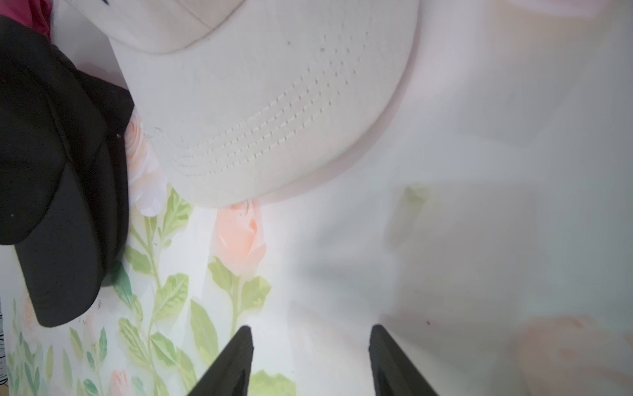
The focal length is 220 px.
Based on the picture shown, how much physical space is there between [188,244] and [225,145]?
8.6 centimetres

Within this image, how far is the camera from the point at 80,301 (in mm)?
193

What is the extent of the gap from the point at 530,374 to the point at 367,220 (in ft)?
0.253

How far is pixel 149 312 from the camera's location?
194mm

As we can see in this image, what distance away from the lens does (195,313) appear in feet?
0.544

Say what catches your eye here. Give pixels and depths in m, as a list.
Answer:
- cream cap [267,102]: 0.108 m

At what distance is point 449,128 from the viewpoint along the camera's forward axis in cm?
9.0

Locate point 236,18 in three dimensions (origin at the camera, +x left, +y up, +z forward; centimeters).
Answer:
(3.5, 8.2, 10.4)

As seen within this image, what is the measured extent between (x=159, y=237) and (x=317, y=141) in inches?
6.31

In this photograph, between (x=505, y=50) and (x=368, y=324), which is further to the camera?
(x=368, y=324)

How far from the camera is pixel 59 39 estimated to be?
0.873 feet

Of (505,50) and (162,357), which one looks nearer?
(505,50)

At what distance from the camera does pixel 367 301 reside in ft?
0.348

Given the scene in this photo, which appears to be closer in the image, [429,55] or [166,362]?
[429,55]

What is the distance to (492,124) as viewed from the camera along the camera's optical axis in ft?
0.274

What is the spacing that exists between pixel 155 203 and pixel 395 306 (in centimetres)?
19.4

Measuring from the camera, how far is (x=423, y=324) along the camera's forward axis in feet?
0.311

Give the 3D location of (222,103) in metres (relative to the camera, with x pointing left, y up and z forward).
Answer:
(0.047, 0.051, 0.117)
